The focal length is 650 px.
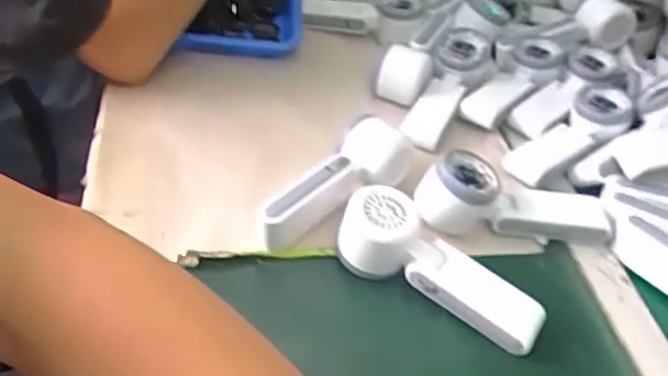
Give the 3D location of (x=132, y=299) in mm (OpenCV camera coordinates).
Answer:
(-76, 42, 245)

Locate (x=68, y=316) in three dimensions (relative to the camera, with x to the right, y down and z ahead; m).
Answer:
(-0.099, 0.048, 0.241)

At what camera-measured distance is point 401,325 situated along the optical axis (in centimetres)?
50.3

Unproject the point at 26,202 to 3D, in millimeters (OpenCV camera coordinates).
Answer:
(-126, 6, 265)

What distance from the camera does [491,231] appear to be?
1.874ft

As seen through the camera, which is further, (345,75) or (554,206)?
(345,75)

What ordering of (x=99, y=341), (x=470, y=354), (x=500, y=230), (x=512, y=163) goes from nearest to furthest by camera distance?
(x=99, y=341), (x=470, y=354), (x=500, y=230), (x=512, y=163)

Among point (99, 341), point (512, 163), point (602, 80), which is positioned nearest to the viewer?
point (99, 341)

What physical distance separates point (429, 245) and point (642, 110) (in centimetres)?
31.6

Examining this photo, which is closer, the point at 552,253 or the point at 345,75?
the point at 552,253

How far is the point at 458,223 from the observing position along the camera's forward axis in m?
0.56

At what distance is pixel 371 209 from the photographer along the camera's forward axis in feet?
1.65

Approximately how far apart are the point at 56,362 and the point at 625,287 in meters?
0.45

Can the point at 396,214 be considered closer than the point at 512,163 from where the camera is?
Yes

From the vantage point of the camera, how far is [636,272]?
0.56m

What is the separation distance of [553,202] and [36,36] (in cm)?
53.3

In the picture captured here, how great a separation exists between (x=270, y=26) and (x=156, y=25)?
0.482 feet

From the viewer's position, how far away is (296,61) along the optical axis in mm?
801

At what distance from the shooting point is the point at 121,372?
232 millimetres

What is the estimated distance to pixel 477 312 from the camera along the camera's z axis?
488mm

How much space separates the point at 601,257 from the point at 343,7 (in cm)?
50.0

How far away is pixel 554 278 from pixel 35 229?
1.387 feet

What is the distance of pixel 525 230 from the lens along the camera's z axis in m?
0.57
